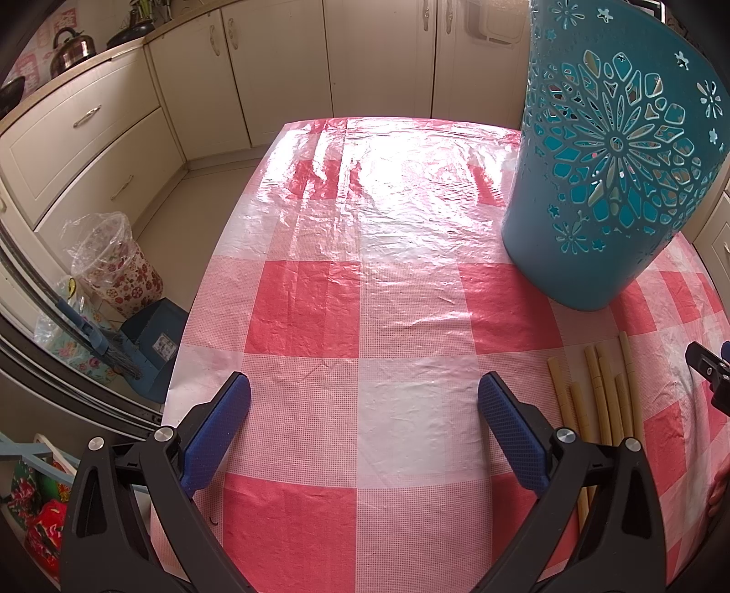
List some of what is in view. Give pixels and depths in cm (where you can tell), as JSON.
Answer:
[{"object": "red-and-white checked tablecloth", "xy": [365, 282], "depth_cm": 14.7}, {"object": "tall teal cut-out basket", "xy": [607, 183]}, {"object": "blue dustpan", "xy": [151, 346], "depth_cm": 58.0}, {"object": "lined floral bin", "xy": [113, 268]}]

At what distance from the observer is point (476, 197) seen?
19.1 centimetres

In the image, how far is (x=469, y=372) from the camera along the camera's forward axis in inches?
4.64

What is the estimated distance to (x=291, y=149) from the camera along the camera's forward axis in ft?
0.742

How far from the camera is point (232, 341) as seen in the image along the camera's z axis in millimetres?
126

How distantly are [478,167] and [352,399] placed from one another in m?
0.217

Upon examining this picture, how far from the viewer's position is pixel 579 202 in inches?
3.59

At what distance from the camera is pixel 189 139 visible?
94.8 cm

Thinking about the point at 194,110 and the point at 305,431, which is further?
the point at 194,110

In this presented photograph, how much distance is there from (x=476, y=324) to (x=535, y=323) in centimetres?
3.7

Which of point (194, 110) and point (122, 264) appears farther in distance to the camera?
point (194, 110)

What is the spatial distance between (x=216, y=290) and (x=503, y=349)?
0.153 m

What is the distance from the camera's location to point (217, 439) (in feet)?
0.253

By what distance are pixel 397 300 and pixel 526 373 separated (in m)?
0.075

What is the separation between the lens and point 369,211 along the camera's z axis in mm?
179

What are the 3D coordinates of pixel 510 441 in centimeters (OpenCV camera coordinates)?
(5.1, 5.0, 7.7)

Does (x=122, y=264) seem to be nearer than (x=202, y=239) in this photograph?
Yes

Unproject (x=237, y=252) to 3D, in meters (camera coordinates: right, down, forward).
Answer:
(-0.076, -0.026, 0.155)
